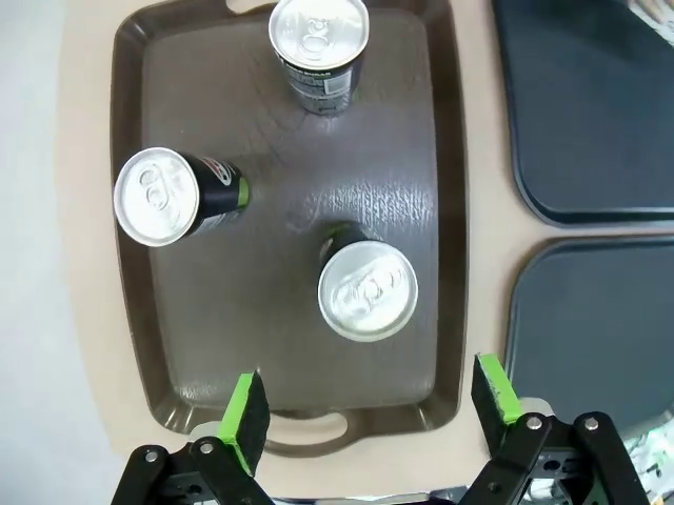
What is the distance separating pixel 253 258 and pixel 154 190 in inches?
5.29

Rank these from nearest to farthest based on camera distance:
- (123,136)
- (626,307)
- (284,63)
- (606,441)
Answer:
(606,441)
(284,63)
(123,136)
(626,307)

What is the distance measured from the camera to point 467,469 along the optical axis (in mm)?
372

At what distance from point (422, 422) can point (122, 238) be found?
1.027ft

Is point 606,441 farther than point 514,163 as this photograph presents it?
No

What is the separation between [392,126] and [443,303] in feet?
0.508

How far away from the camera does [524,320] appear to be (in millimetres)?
331

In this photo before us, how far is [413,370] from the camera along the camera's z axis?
1.106 feet

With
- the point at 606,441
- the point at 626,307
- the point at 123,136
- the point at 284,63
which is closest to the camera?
the point at 606,441

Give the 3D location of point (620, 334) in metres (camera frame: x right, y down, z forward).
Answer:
(0.309, 0.069, 0.344)

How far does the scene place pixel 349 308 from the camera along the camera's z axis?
0.194m

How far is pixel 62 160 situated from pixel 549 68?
464 millimetres

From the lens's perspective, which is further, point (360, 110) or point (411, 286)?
point (360, 110)

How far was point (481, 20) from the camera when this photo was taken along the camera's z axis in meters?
0.272

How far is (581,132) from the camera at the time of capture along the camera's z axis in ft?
0.965

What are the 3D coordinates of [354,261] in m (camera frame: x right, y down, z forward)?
(0.005, -0.005, 0.189)

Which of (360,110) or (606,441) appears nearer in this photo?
(606,441)

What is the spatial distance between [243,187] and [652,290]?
44.2 centimetres

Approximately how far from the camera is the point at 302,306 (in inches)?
12.56

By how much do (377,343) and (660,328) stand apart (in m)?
0.358

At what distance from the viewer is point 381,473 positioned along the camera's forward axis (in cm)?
36.8

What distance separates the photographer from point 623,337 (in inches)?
13.58

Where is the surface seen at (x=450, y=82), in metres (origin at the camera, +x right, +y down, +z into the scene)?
(0.085, -0.152, 0.271)
